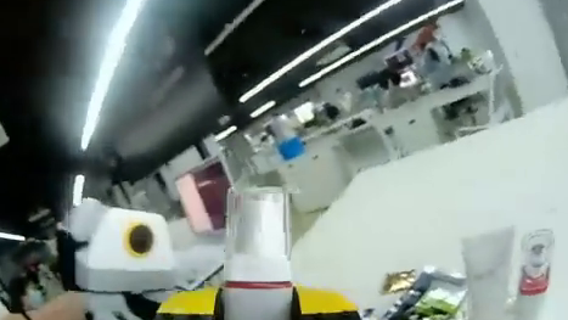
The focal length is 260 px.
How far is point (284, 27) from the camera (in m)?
3.54
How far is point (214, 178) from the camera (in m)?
0.76
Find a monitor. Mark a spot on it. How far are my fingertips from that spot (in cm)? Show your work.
Where the fingertips would meet: at (279, 281), depth ≈ 12.8 cm
Monitor: at (204, 186), depth ≈ 80.8 cm
Ahead = object depth − fingertip depth = 80.8 − 12.8 = 68.0 cm
Right of the fingertips ≈ -18.0 cm
Down from the fingertips ≈ -2.1 cm
Straight-line distance = √(ahead² + right² + down²) = √(68.0² + (-18.0)² + (-2.1)²) = 70.4 cm
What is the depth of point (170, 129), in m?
0.70
